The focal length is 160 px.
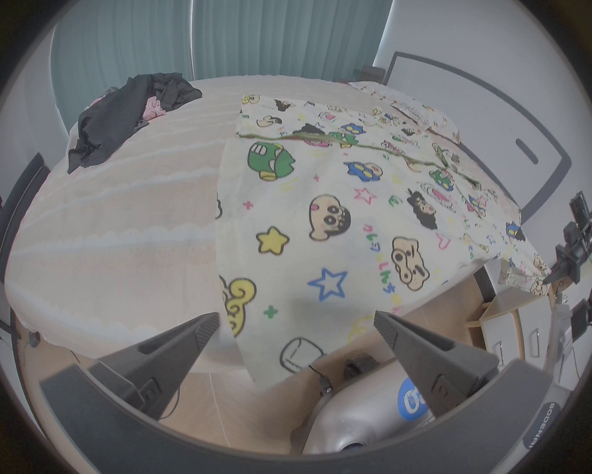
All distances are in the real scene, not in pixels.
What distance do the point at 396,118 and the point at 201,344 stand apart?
0.599 metres

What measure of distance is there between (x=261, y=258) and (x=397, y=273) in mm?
111

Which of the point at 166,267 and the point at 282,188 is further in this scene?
the point at 282,188

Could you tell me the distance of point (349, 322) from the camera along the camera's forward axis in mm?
102

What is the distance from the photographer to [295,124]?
0.221m

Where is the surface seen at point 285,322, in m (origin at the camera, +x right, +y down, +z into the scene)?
(-0.006, 0.055, 0.094)

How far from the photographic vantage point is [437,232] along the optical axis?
0.144 m

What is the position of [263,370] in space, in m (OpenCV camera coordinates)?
(-0.019, 0.082, 0.079)

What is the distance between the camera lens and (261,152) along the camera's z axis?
15.7cm

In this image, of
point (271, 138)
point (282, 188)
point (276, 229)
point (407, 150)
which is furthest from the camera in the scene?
point (407, 150)

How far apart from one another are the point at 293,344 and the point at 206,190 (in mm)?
145

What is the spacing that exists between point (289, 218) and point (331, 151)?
13.3 cm

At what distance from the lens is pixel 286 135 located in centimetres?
19.9

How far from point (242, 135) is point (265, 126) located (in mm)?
44

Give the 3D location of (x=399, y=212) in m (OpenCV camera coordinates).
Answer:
(0.110, -0.025, 0.148)

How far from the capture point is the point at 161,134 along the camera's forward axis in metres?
0.209

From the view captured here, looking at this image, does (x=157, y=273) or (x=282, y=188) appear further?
(x=282, y=188)

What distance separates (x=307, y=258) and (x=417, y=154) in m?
0.339

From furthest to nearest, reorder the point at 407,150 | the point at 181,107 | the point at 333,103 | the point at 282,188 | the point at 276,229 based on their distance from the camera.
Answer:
the point at 333,103, the point at 181,107, the point at 407,150, the point at 282,188, the point at 276,229

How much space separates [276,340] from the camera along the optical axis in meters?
0.089

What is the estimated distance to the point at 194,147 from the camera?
7.06 inches

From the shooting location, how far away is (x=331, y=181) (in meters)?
0.158

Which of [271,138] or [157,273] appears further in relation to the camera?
[271,138]
